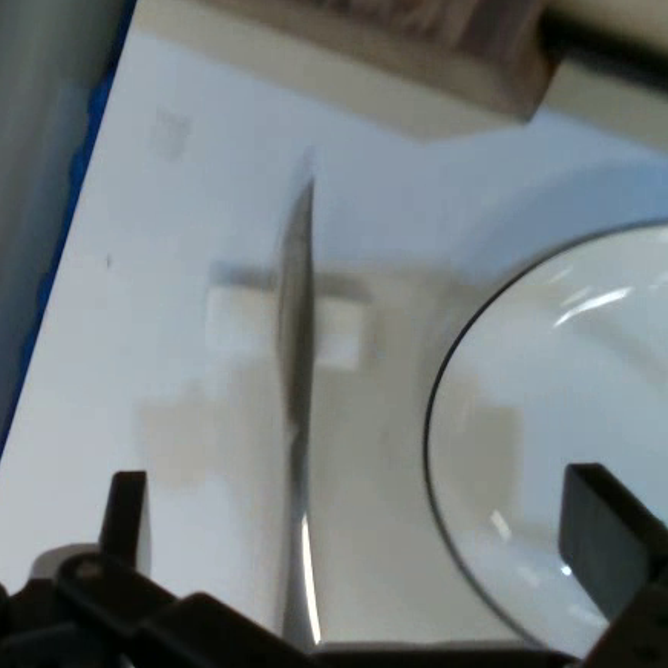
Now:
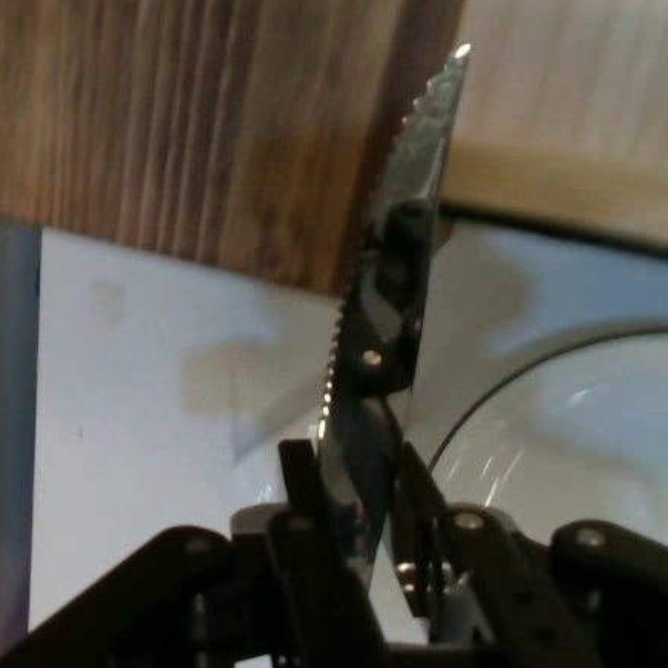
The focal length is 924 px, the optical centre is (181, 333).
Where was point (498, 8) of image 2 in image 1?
out of view
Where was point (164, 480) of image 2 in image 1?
[182, 323]
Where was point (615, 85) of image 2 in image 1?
out of view
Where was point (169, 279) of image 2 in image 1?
[239, 120]
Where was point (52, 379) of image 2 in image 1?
[93, 203]
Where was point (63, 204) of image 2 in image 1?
out of view
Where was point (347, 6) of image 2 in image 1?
out of view
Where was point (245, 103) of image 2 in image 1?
out of view
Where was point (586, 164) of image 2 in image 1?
out of view
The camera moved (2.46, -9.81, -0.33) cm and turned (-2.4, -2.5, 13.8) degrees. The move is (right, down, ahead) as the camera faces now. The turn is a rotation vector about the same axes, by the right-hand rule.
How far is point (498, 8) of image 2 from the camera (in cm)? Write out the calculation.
In image 1: out of view, so can't triangulate
Depth by eye ≈ 32.7 cm
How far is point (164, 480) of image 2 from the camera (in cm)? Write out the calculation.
In image 1: (182, 323)
Lens distortion: small
Without the rotation = (182, 323) rotated by (2.4, 2.5, -13.8) degrees = (215, 280)
Parallax in y = 280 − 480 = -200 px
Pixels from centre = 280 − 333 = -53 px
Depth = (focal length × move down − pixels from centre × move ahead) ÷ parallax = (924 × (-9.81) − (-53) × (-0.33)) ÷ (-200) = (-9064.44 − 17.49) ÷ (-200) = -9081.93 ÷ (-200) = 45.4 cm
